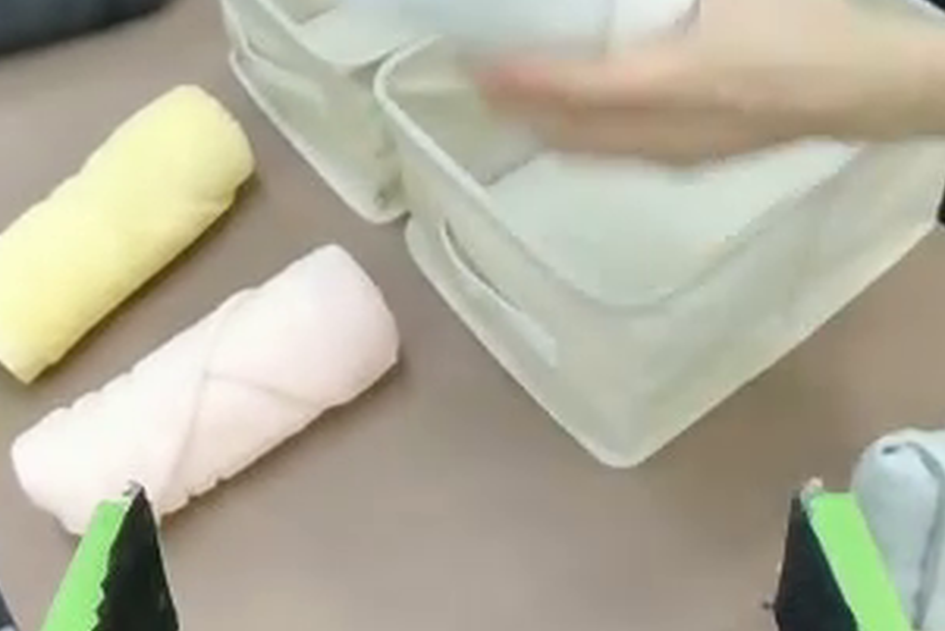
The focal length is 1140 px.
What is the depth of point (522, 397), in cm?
64.4
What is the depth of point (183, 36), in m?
0.878
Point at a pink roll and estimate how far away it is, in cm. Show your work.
Pixel: (299, 343)
Edges: (42, 507), (378, 293)
Size in the image = sqrt((378 - 42)^2 + (507 - 293)^2) = 398 px
True size ≈ 21.5 cm
Depth = focal length * true size / size in the image = 1140 * 21.5 / 398 = 61.6 cm
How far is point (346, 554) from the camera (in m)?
0.592
